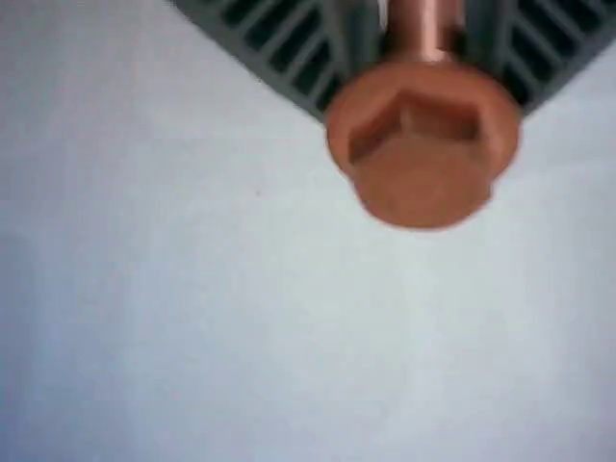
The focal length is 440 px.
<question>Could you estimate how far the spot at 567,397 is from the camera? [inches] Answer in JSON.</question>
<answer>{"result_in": 10.3}</answer>
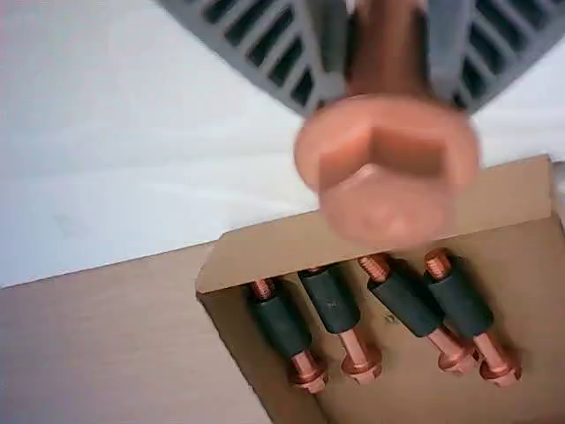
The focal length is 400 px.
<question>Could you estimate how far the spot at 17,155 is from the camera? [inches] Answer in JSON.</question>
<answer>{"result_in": 11.8}</answer>
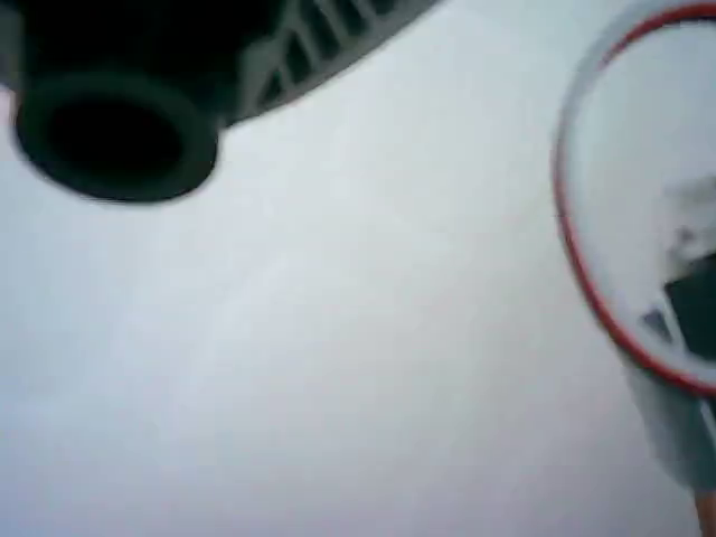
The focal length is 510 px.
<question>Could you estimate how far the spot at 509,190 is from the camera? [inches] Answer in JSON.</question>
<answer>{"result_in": 10.1}</answer>
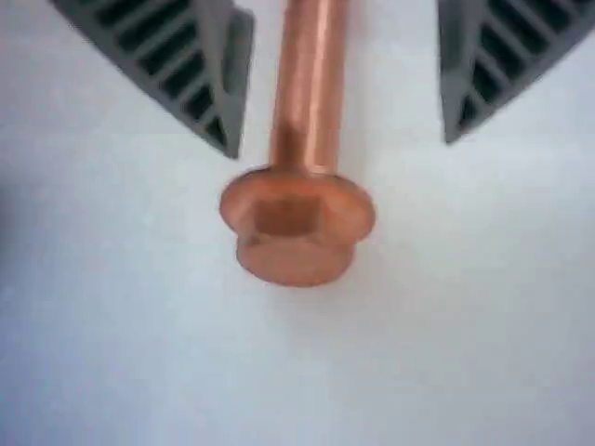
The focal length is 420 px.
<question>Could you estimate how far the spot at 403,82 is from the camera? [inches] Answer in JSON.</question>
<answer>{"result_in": 4.7}</answer>
